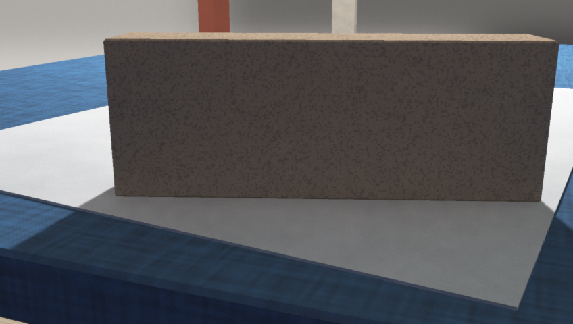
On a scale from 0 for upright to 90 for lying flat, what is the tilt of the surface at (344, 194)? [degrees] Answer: 0
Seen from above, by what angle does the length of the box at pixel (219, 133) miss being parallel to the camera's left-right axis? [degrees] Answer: 2
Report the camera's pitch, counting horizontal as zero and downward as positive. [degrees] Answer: 16
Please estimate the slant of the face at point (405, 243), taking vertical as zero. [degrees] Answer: 90
